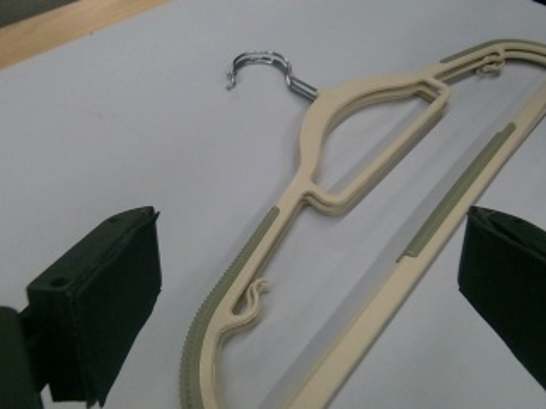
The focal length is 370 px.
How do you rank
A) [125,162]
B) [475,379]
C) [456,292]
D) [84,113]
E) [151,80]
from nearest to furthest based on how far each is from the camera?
[475,379]
[456,292]
[125,162]
[84,113]
[151,80]

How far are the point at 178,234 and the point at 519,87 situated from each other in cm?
31.3

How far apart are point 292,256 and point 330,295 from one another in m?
0.03

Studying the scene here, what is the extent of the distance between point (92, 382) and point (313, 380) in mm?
132

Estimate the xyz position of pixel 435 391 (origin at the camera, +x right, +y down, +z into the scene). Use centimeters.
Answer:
(7.9, 9.1, 18.0)

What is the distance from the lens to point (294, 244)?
22.1 cm

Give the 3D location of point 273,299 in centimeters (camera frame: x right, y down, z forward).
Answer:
(0.0, 5.2, 20.1)

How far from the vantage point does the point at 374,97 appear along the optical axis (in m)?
0.30

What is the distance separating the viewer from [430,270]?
21.7 cm

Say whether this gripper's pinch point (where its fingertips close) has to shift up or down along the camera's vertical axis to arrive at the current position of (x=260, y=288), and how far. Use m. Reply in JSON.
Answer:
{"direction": "down", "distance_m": 0.040}

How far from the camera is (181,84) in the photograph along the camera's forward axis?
0.30 meters

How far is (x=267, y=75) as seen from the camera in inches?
12.19

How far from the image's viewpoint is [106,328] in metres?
0.07

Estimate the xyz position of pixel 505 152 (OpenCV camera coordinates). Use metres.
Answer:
(0.170, -0.038, 0.269)

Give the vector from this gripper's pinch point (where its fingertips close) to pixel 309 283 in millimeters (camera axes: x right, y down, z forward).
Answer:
(11, 38, 95)

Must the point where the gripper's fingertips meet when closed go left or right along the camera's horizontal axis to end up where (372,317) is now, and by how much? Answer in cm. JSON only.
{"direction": "right", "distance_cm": 4.3}

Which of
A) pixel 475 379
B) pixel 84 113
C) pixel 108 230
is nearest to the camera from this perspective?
pixel 108 230

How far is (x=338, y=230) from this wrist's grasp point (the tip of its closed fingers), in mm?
120

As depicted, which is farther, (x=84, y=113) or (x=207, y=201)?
(x=84, y=113)

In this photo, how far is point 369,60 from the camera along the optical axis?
33.0cm

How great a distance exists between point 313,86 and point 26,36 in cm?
28.3

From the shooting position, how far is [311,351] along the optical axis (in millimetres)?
187

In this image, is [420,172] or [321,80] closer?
[420,172]

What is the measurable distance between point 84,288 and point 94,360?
0.01 meters

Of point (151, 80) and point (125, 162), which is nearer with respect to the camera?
point (125, 162)

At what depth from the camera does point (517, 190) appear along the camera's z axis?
25.5 centimetres
